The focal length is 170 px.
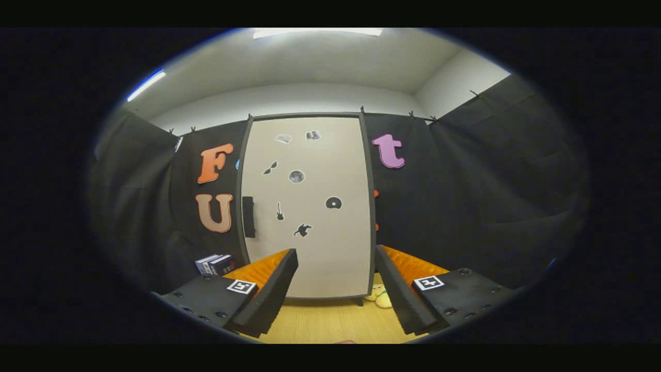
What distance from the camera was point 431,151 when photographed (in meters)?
1.012

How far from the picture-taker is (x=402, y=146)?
100.6cm

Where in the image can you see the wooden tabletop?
(330, 322)

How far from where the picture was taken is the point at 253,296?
0.223 feet

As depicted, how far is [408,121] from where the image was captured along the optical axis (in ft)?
3.420

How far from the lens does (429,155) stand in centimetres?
100.6

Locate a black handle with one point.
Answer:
(249, 216)

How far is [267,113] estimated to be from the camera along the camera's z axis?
6.064 ft

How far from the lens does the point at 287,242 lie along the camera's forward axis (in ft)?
1.423

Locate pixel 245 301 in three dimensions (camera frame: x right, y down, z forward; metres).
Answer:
(-0.045, 0.063, 0.058)

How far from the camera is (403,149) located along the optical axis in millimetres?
1005
